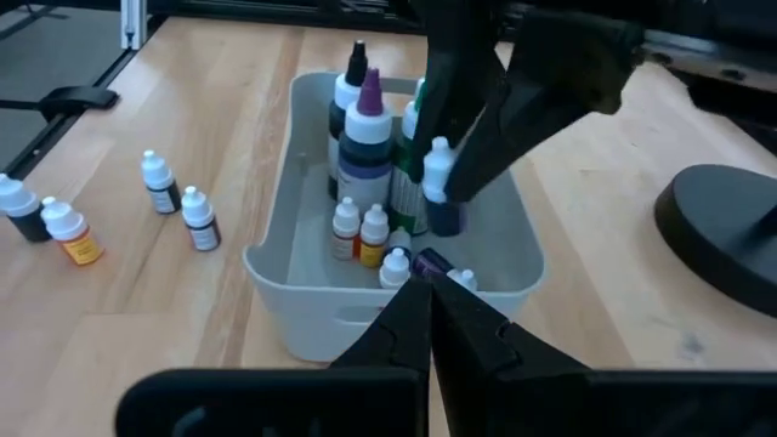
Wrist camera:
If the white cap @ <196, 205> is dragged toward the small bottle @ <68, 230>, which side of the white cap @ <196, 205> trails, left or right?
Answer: right
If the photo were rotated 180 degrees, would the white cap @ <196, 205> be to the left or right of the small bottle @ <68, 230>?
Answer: left
